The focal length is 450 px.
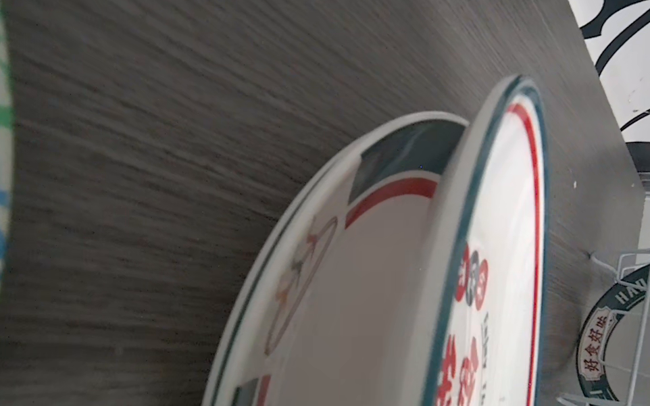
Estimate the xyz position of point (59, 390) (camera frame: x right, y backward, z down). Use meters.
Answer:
(-0.059, -0.102, 0.040)

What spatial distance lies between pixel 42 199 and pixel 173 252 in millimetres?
32

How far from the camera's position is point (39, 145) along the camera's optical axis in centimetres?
10.0

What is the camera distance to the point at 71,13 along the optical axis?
10.4cm

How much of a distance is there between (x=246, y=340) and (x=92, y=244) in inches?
1.62

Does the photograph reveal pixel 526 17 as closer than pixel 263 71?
No

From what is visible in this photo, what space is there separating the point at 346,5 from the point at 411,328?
0.129m

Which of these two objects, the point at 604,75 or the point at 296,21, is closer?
the point at 296,21

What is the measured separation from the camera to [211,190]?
0.129m

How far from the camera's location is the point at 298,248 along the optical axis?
11.0cm

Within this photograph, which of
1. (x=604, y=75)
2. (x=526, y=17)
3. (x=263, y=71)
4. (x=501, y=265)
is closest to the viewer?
(x=263, y=71)

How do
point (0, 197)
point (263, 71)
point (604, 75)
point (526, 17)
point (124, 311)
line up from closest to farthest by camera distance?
point (0, 197), point (124, 311), point (263, 71), point (526, 17), point (604, 75)

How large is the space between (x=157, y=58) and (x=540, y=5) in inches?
10.78

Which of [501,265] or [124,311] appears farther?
[501,265]

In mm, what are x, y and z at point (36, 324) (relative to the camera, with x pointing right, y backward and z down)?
(-61, -99, 25)

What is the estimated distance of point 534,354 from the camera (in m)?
0.216

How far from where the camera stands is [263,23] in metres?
0.140

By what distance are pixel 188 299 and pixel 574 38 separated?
36.5cm

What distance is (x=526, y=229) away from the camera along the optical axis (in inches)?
7.68

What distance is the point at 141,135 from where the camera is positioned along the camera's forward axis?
115mm

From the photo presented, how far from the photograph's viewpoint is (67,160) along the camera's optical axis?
10.3cm

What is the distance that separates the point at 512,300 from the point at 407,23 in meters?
0.125

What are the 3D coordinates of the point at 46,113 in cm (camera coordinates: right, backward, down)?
(-5.7, -10.0, -1.7)
